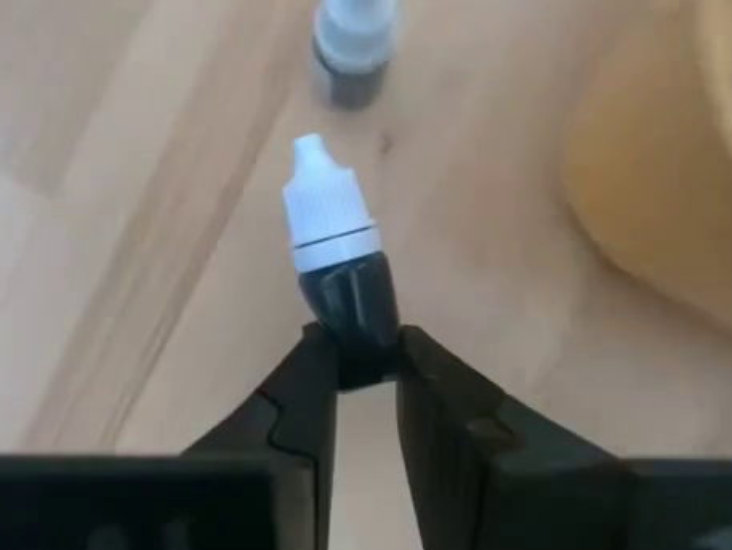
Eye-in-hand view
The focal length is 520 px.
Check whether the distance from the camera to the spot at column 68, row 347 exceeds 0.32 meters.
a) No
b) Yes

a

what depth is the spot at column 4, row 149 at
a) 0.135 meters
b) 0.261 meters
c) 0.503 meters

a

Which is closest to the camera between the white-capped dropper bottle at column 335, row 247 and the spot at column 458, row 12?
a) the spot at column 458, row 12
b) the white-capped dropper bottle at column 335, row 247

b

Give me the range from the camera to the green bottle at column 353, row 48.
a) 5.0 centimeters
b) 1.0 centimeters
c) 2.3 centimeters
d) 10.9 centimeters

d

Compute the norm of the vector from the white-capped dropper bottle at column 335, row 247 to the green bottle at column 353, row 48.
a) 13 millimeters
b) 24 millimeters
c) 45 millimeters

c

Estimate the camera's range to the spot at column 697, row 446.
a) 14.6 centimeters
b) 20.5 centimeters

a

